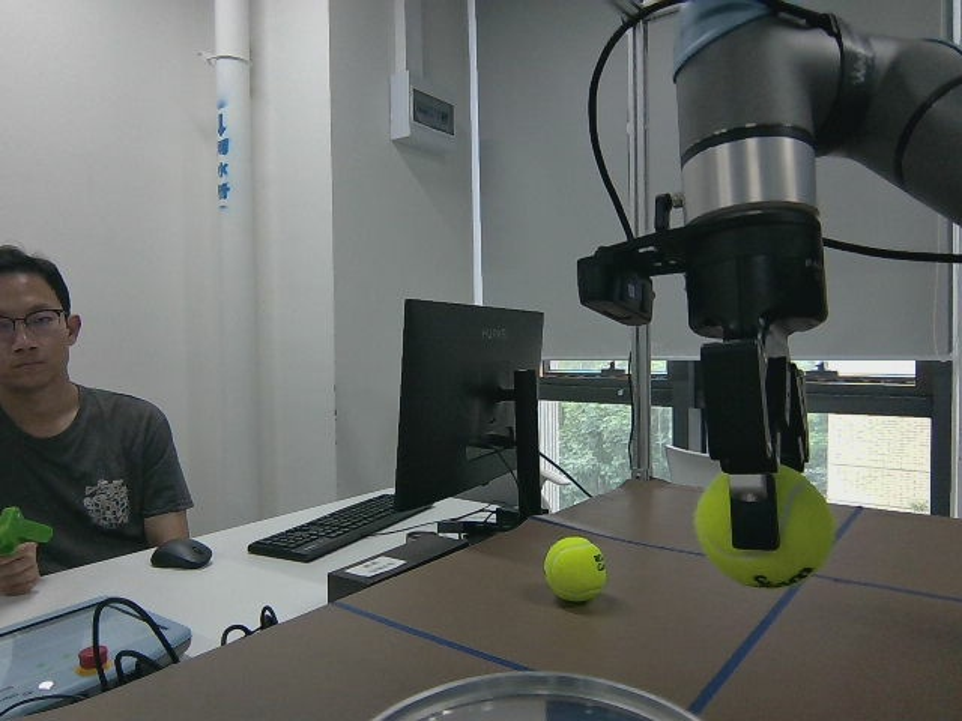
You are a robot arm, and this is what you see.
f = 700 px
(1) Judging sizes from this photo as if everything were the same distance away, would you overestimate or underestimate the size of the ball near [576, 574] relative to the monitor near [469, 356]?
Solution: Overestimate.
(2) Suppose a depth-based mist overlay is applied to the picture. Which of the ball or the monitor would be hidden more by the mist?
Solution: The monitor.
